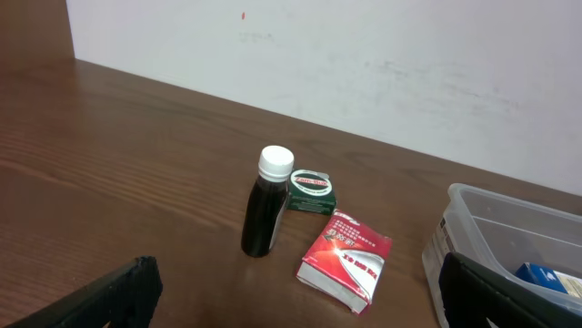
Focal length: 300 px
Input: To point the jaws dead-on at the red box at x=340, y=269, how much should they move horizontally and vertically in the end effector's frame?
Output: 4.3 cm to the right / 13.1 cm down
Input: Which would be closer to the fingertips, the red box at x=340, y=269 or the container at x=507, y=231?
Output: red box
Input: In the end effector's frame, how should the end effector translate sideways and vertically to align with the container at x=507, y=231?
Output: 23.9 cm to the right / 13.8 cm down
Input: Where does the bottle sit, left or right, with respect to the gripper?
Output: left
